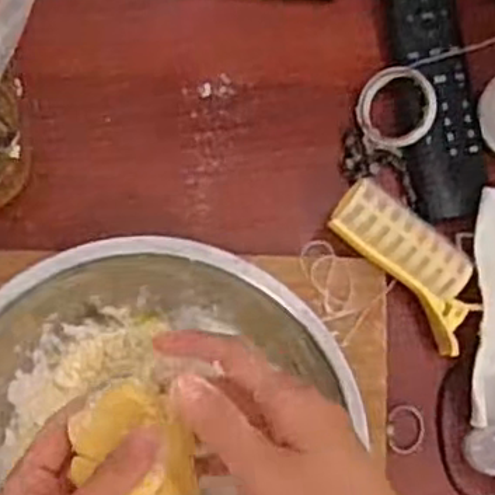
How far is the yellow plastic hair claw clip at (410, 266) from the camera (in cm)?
51.3
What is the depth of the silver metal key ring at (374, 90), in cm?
52.7
